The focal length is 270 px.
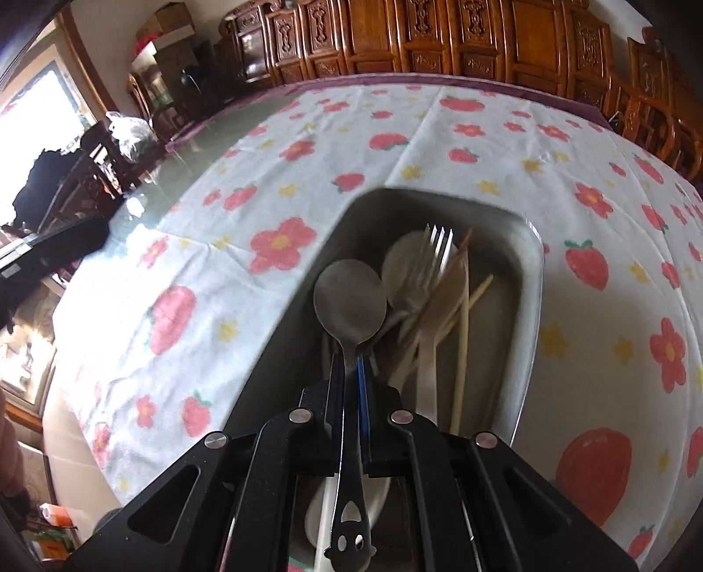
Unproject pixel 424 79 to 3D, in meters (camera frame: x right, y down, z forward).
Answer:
(0.279, -0.810, 0.743)

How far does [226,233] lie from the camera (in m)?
0.274

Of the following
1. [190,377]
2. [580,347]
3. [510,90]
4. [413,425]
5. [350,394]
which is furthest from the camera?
[510,90]

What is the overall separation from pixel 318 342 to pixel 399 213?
0.334 feet

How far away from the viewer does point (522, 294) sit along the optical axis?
0.483ft

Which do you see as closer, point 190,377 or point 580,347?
point 580,347

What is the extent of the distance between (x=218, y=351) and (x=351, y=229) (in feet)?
0.461

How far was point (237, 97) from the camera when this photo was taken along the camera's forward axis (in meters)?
1.235

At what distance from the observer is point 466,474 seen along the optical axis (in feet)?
0.208

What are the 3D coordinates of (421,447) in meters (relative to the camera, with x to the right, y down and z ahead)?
(0.020, 0.042, 0.066)

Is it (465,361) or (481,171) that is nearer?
(465,361)

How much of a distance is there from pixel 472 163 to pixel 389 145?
0.346ft

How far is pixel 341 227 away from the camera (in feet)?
0.534

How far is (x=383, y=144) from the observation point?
11.88 inches

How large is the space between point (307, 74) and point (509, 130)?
4.087 ft

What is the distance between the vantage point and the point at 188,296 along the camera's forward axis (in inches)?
9.38

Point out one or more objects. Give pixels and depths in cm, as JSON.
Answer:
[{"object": "metal spoon", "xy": [350, 304], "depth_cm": 15.0}]

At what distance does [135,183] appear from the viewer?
1.000 m
